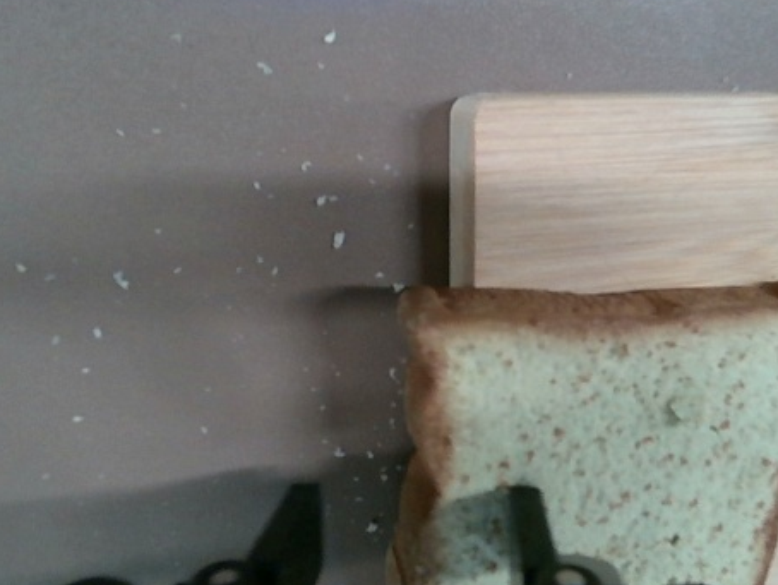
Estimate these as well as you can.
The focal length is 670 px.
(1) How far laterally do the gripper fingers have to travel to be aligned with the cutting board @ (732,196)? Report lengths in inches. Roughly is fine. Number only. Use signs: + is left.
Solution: -3
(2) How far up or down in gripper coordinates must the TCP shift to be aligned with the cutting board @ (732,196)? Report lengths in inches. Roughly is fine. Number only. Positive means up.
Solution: 3
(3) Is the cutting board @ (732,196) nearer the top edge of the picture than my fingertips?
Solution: yes
